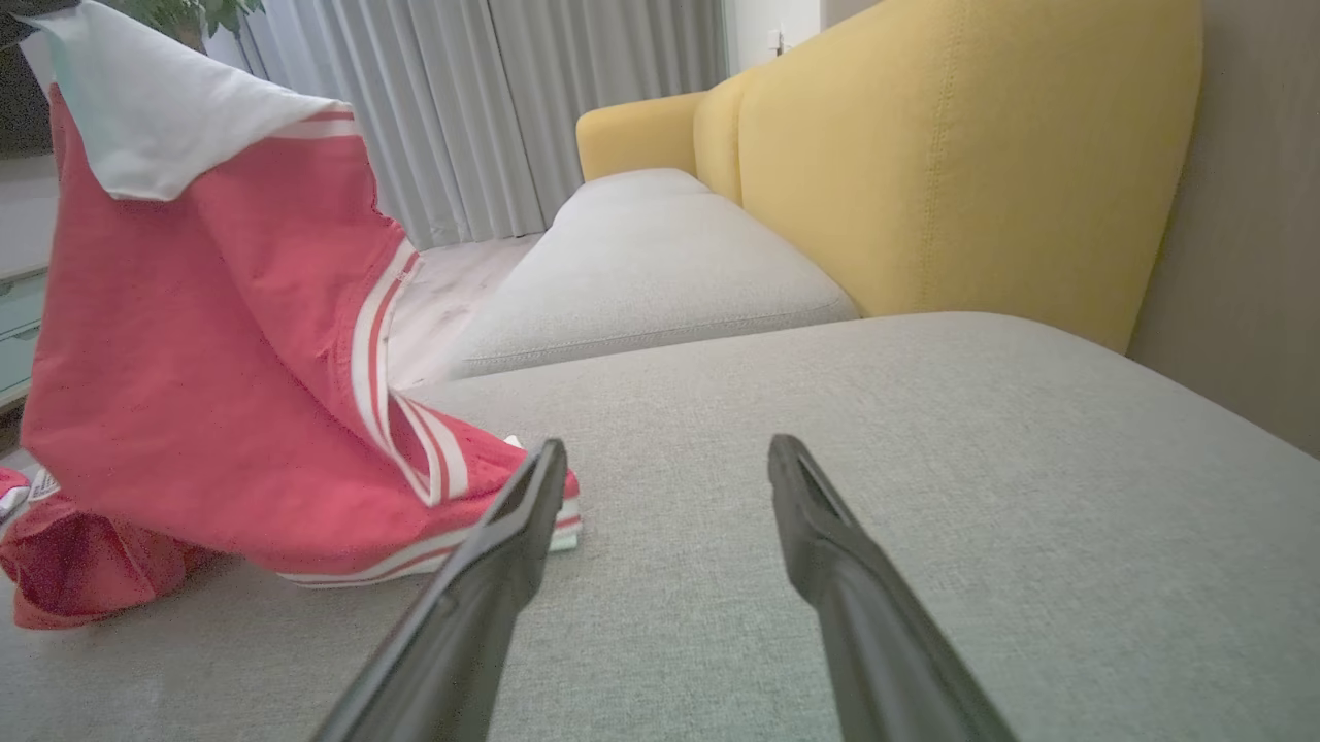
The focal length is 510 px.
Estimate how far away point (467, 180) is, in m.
3.548
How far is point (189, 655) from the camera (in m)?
0.220
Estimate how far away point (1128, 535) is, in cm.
21.8
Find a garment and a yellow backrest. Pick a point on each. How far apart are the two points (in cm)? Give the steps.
Garment: at (227, 436), depth ≈ 22.2 cm
Yellow backrest: at (964, 132), depth ≈ 50.3 cm
Gap across the image ≈ 58.2 cm
Depth gap = 50.3 - 22.2 = 28.1 cm
Distance = sqrt(gap across the image^2 + depth gap^2) = sqrt(58.2^2 + 28.1^2) = 64.6 cm
